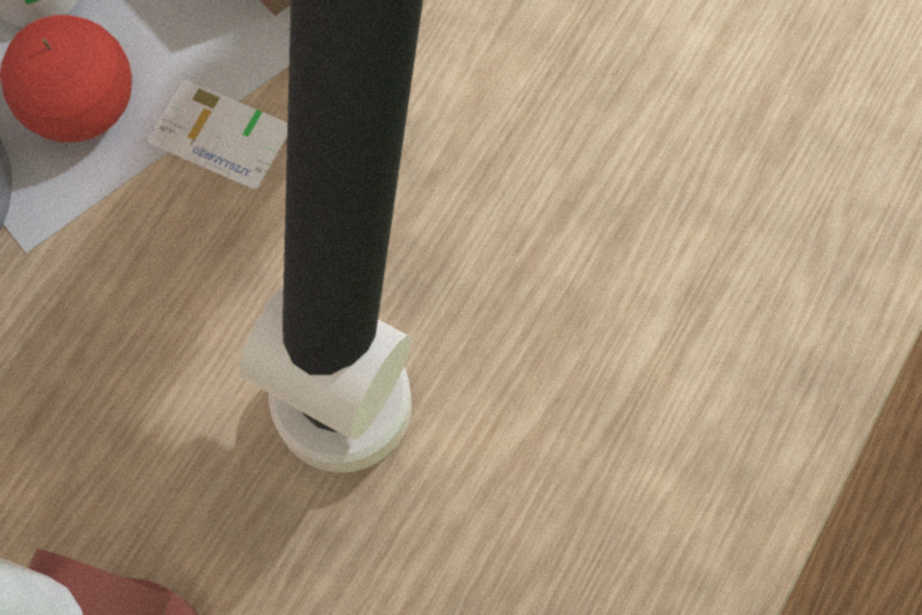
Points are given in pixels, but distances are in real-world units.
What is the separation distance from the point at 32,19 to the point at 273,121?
0.18 m

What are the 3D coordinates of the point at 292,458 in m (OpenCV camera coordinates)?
(-0.106, 0.095, 0.806)

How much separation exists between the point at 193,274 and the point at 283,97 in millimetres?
142

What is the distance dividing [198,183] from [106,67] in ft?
0.32

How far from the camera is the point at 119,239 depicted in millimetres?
856

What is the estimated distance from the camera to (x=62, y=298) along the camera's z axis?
84.3 cm

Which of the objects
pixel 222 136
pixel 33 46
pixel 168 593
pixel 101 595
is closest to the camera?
pixel 101 595

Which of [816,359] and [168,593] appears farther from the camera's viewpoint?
[816,359]

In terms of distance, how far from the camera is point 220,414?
81.6 centimetres

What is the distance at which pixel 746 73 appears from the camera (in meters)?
0.90

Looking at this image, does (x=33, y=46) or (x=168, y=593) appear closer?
(x=168, y=593)

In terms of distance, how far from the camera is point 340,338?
0.66m

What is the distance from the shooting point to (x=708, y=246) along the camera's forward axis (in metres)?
0.85

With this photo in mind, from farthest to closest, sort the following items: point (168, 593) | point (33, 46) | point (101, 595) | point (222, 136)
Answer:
point (222, 136) → point (33, 46) → point (168, 593) → point (101, 595)

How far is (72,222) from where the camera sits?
86.1 cm

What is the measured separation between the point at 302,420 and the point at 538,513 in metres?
0.16

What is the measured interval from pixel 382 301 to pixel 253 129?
0.15 m

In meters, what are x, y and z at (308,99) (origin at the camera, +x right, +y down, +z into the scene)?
(-0.061, -0.083, 0.513)

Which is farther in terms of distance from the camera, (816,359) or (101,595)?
(816,359)

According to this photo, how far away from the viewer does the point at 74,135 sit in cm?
83.9

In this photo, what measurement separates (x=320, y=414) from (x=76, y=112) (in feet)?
0.92

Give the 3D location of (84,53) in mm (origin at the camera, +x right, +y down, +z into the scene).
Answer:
(-241, -163, 819)

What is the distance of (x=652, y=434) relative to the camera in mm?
810
